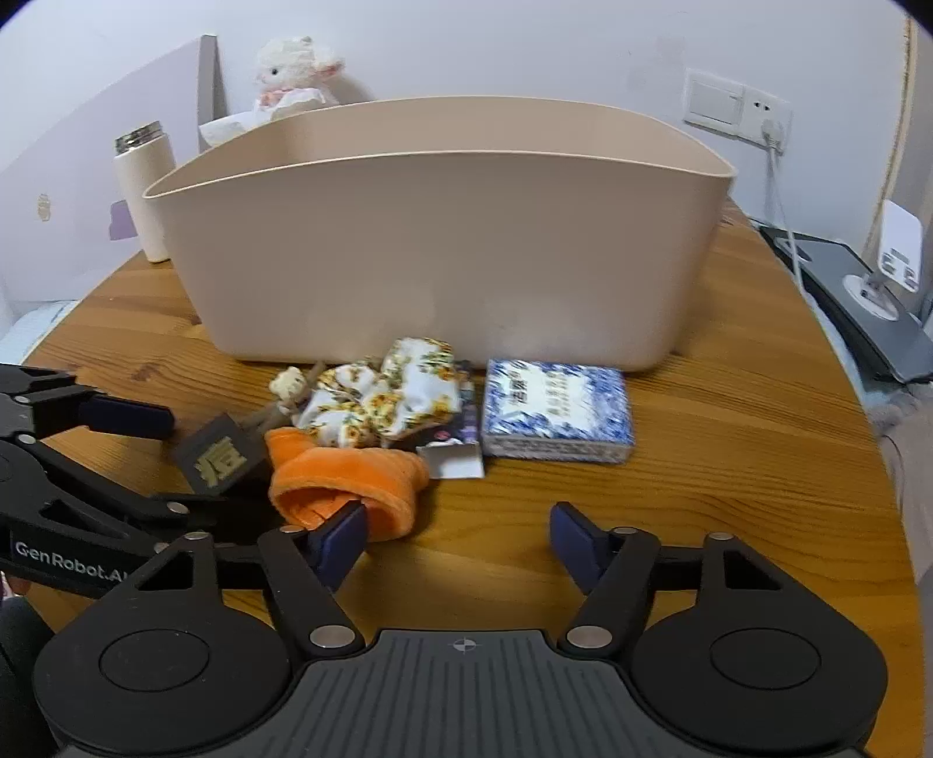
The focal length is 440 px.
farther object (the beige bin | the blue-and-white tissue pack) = The blue-and-white tissue pack
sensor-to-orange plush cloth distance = 142 mm
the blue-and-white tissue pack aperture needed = 62 mm
